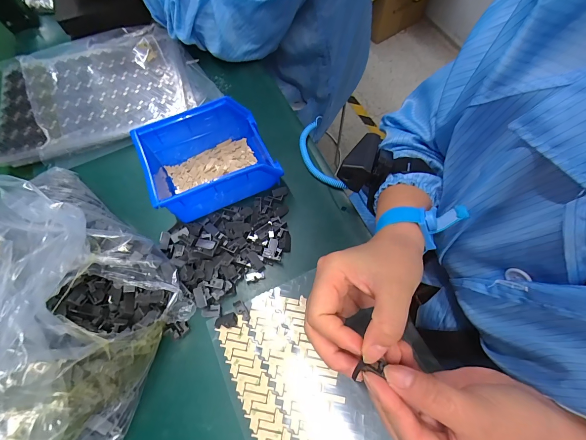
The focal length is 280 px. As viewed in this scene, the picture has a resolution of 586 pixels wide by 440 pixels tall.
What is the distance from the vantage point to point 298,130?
39.3 centimetres

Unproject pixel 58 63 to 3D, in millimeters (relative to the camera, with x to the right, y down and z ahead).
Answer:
(-360, -240, 436)

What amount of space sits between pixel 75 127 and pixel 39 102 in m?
0.08

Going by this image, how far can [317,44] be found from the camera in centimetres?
56.1

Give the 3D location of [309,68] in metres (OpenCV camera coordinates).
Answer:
(0.035, -0.322, 0.607)

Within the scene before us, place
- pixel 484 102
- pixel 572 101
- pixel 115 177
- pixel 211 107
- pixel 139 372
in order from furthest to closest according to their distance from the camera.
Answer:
pixel 115 177
pixel 211 107
pixel 139 372
pixel 484 102
pixel 572 101

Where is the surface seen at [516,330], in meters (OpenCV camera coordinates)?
(0.186, 0.093, 0.237)

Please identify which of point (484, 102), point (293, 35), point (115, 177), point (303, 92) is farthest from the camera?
point (303, 92)

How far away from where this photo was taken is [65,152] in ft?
1.21

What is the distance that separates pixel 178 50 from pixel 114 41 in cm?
10.2

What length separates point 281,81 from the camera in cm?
65.1

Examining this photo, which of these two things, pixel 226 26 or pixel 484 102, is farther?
pixel 226 26

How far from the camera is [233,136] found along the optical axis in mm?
384

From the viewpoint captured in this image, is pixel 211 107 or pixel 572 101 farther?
pixel 211 107

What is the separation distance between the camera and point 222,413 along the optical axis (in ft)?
0.88

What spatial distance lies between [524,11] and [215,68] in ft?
1.31

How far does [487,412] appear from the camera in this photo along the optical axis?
0.509ft

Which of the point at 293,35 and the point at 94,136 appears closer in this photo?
the point at 94,136

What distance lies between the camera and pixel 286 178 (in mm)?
369

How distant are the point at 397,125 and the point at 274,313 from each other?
0.814ft

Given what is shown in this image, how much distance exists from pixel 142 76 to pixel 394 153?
381 mm

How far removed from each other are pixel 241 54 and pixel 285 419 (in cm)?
48.1

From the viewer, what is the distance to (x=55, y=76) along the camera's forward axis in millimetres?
425
